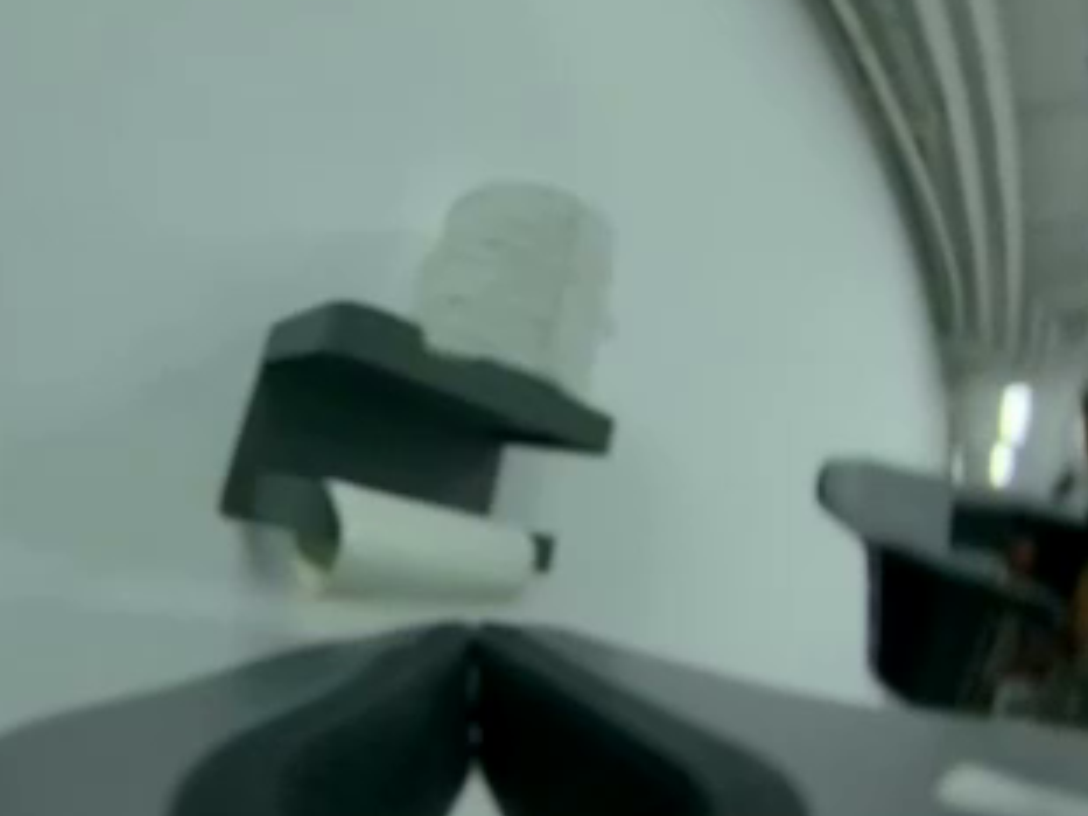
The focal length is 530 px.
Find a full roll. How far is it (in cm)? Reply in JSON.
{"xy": [519, 278], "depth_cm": 24.9}
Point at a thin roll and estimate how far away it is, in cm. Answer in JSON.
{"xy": [421, 558], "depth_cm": 21.6}
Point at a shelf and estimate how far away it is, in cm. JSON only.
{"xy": [386, 418], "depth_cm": 29.3}
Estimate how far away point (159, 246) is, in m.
0.23
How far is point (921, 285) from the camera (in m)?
1.33
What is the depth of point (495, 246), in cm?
25.5
